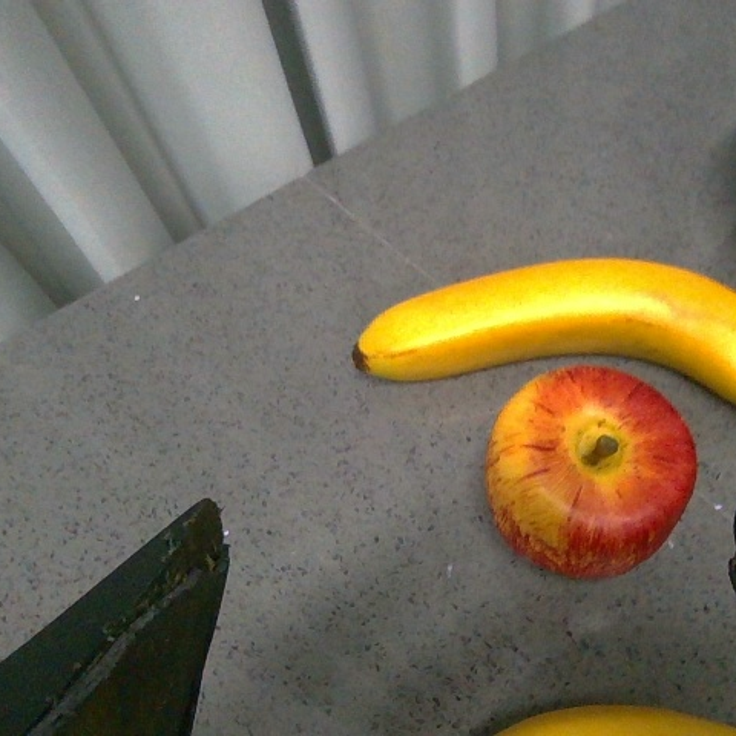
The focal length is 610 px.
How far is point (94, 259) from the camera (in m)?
0.378
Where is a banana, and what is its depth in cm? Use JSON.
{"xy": [667, 315], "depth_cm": 25.4}
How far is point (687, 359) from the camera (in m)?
0.256
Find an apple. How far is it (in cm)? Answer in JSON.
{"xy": [589, 456], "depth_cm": 19.6}
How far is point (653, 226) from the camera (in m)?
0.337
